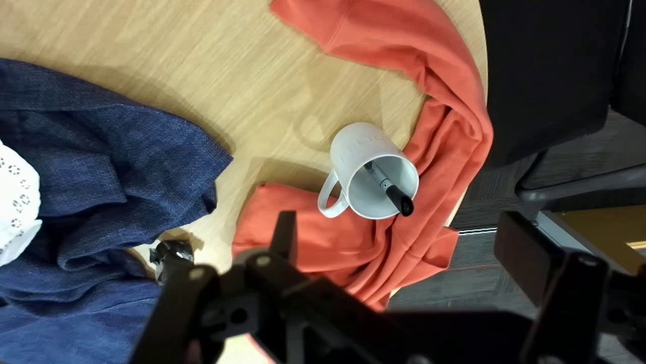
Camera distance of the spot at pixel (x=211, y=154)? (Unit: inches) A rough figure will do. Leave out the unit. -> 19
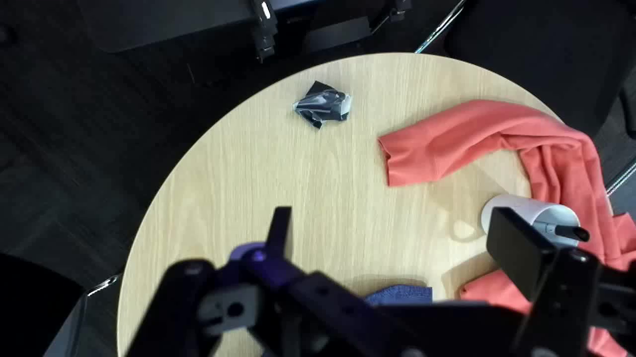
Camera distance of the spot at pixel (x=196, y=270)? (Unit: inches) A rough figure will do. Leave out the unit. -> 4
